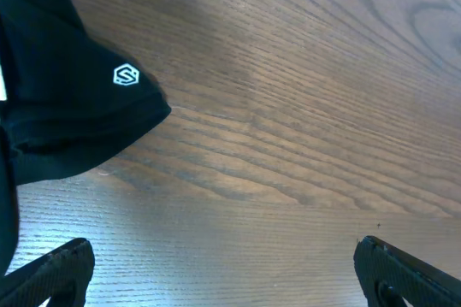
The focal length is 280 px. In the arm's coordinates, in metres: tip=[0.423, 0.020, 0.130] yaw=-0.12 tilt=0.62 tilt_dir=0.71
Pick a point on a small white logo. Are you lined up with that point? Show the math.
Small white logo: at (125, 73)
Going straight down, the gripper lands at: (148, 192)
Offset right in the picture: about -0.020 m
Offset up in the picture: about 0.089 m
Picture right, in the arm's axes = (cos(yaw), sin(yaw)) = (cos(-0.12), sin(-0.12)) = (0.993, -0.120)
Picture up, in the arm's axes = (-sin(yaw), cos(yaw)) = (0.120, 0.993)
Move = offset right * picture right + offset up * picture up = -0.020 * (0.993, -0.120) + 0.089 * (0.120, 0.993) = (-0.009, 0.091) m
Goal = tip + move = (0.423, 0.020) + (-0.009, 0.091) = (0.414, 0.111) m
Distance to move = sqrt((-0.009)^2 + 0.091^2) = 0.091 m
Lined up (within 0.02 m)? 0.091 >= 0.02, so no
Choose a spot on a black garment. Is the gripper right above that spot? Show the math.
Black garment: at (36, 137)
Going straight down, the gripper lands at: (148, 192)
Offset right in the picture: about -0.073 m
Offset up in the picture: about 0.042 m
Picture right, in the arm's axes = (cos(yaw), sin(yaw)) = (cos(-0.12), sin(-0.12)) = (0.993, -0.120)
Picture up, in the arm's axes = (-sin(yaw), cos(yaw)) = (0.120, 0.993)
Move = offset right * picture right + offset up * picture up = -0.073 * (0.993, -0.120) + 0.042 * (0.120, 0.993) = (-0.067, 0.050) m
Goal = tip + move = (0.423, 0.020) + (-0.067, 0.050) = (0.356, 0.070) m
Distance to move = sqrt((-0.067)^2 + 0.050^2) = 0.084 m
Lined up (within 0.02 m)? 0.084 >= 0.02, so no
